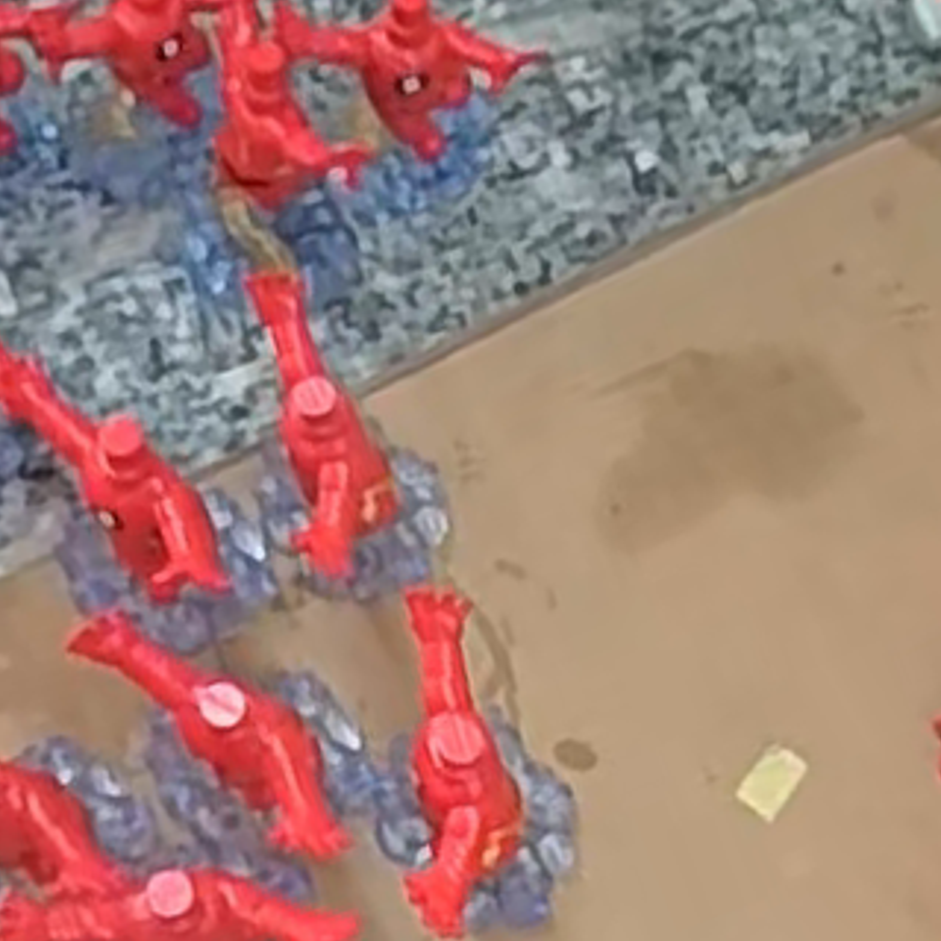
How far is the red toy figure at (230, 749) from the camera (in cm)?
28.3
